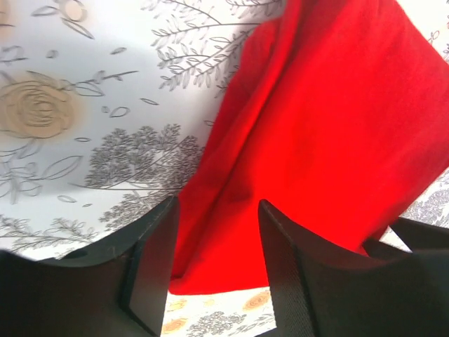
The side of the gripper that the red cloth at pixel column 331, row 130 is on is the right.
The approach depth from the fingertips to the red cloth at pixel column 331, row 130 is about 46 mm.
